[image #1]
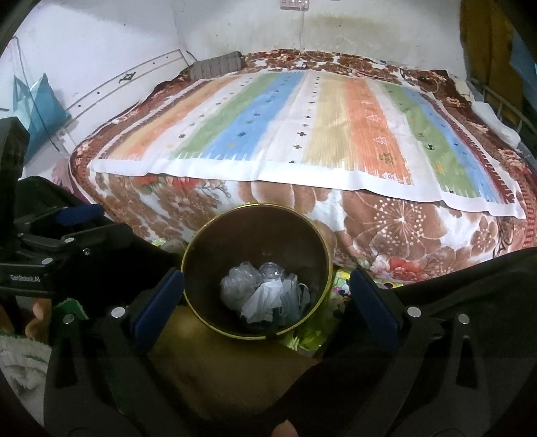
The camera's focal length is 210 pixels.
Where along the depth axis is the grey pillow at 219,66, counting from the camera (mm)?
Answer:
1074
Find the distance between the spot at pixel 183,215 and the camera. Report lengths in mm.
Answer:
515
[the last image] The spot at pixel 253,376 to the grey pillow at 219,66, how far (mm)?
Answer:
1489
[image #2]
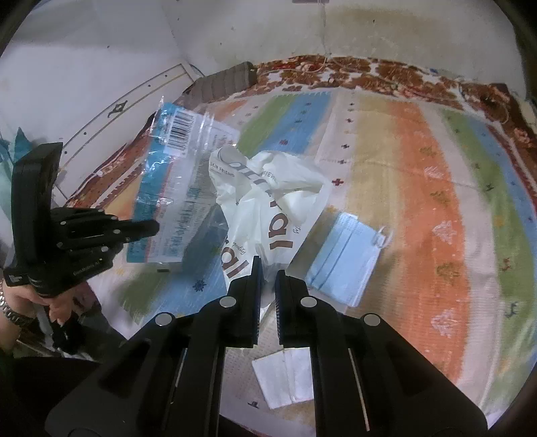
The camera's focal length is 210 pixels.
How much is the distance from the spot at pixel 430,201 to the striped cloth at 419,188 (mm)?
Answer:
33
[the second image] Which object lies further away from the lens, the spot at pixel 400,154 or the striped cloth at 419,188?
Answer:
spot at pixel 400,154
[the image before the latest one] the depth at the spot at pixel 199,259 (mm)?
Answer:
371
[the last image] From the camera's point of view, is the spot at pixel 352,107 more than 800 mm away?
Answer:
No
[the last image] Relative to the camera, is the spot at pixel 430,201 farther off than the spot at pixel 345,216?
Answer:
Yes
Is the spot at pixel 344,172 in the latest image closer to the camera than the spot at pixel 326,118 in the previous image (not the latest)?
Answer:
Yes
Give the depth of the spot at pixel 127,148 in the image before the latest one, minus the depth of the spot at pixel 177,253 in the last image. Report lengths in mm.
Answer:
305
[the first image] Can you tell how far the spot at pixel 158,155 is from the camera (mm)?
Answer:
472
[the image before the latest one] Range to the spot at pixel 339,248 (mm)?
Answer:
384
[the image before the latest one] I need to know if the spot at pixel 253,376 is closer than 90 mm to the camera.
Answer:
No
